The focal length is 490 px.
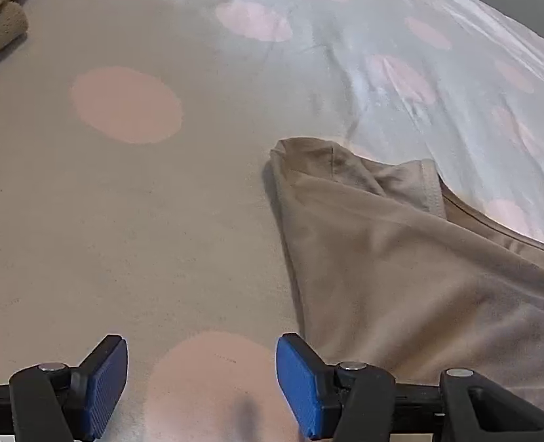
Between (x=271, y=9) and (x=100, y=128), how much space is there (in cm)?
25.5

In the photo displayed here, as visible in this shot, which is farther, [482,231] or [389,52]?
[389,52]

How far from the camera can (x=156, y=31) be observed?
0.344 m

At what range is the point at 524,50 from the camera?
750 mm

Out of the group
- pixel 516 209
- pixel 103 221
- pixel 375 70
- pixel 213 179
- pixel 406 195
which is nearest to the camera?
pixel 103 221

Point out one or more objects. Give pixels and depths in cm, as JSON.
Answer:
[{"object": "dotted bedspread", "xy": [137, 7], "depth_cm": 36.0}]

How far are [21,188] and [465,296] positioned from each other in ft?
0.810

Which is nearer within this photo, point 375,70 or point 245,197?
point 245,197

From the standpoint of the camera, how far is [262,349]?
0.214 m

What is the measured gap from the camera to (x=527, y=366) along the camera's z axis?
0.845ft

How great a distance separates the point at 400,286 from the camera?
0.249 m

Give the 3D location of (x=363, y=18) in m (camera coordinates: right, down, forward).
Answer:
(0.109, -0.229, 0.518)

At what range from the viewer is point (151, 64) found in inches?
12.39

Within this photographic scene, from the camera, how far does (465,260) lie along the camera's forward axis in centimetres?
28.5

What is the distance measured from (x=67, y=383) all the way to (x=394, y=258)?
0.653 feet

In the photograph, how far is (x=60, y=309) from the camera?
0.189 m

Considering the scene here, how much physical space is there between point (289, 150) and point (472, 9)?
71.0 centimetres

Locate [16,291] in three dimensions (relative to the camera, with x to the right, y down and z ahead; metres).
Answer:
(-0.107, 0.030, 0.185)
